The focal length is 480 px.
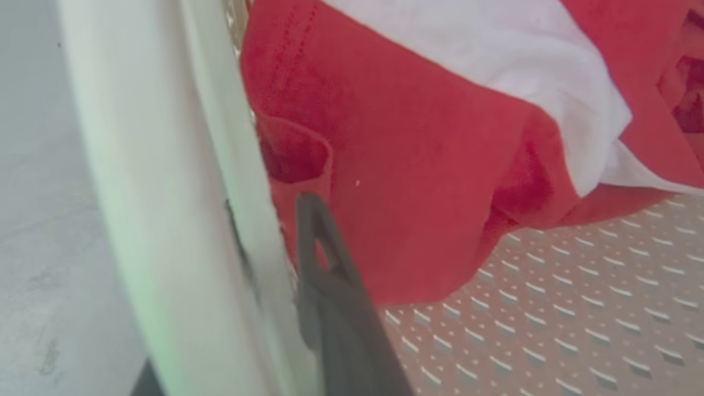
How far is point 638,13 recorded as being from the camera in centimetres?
16.7

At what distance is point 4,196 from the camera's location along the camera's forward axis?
0.208m

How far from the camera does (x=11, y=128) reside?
202mm

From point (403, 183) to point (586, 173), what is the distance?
0.071 metres

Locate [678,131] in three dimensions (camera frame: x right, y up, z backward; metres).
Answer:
(0.125, 0.026, -0.200)

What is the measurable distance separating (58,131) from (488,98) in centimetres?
18.7

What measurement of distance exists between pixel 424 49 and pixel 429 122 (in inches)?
0.95

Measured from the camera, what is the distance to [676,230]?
0.232 metres

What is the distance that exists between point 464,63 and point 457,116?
0.018m

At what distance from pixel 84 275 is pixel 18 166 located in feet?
0.202

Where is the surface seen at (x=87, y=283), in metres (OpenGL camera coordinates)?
(-0.131, -0.043, -0.226)

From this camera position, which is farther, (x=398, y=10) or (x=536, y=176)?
(x=536, y=176)

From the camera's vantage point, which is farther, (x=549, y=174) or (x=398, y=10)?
(x=549, y=174)

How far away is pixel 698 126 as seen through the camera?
0.716ft

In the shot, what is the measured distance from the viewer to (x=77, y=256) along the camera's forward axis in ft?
0.727

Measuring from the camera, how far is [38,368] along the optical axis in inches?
9.08

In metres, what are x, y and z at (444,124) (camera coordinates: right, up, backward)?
(0.031, 0.025, -0.168)

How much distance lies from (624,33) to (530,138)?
4.5 cm

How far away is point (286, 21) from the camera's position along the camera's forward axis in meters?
0.154

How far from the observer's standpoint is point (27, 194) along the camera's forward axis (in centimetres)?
21.0
